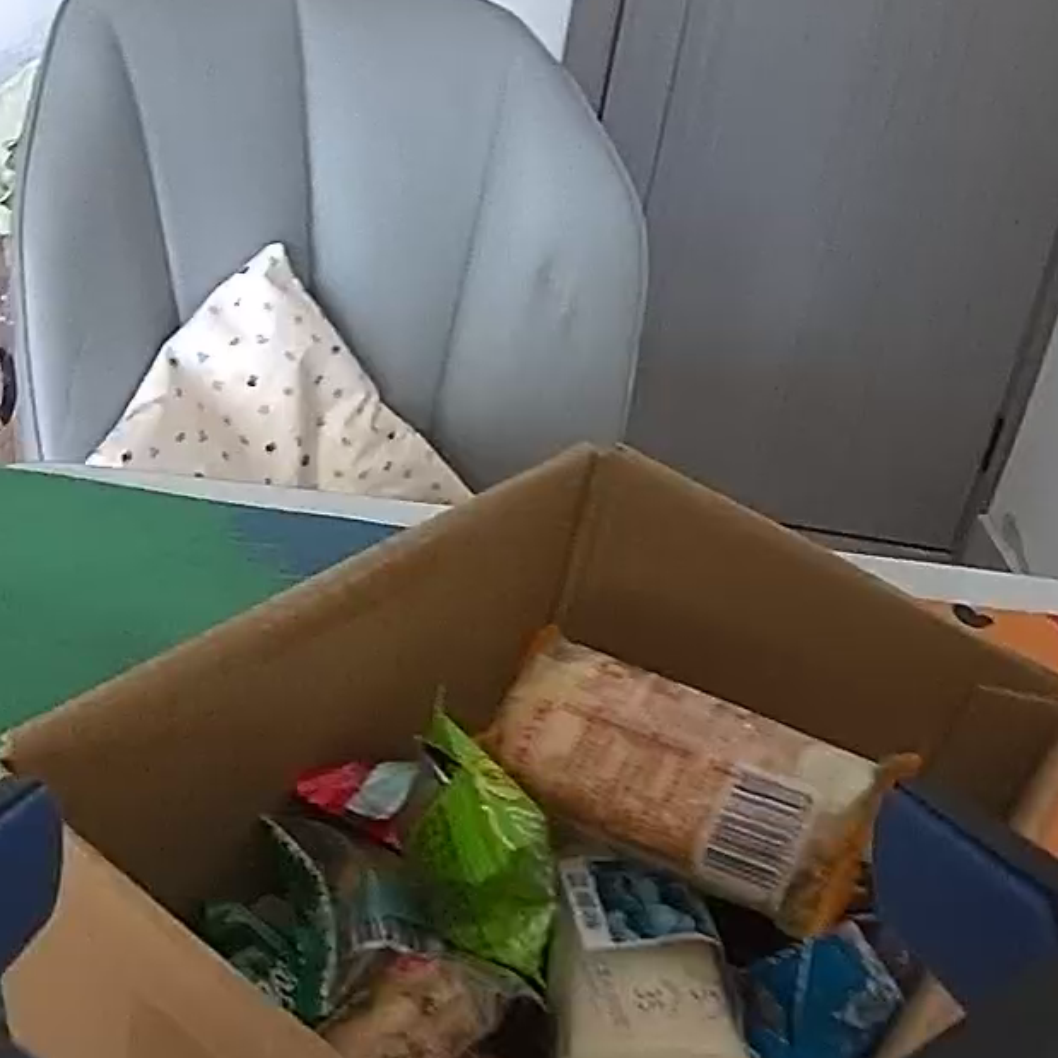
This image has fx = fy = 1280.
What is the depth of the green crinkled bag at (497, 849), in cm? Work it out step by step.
True span ≈ 3.1 cm
Endpoints: (404, 826), (557, 865)
Apparent span = √((557 - 404)² + (865 - 826)²) = 158 px
Depth = focal length × true span / apparent span = 1280 × 3.1 / 158 = 25.1 cm
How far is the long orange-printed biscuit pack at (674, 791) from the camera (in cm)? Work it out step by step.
True span ≈ 3.6 cm
Endpoints: (647, 858), (714, 697)
Apparent span = √((714 - 647)² + (858 - 697)²) = 174 px
Depth = focal length × true span / apparent span = 1280 × 3.6 / 174 = 26.5 cm
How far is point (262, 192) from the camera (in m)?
0.809
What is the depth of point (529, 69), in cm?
86.7
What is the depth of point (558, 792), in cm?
26.0
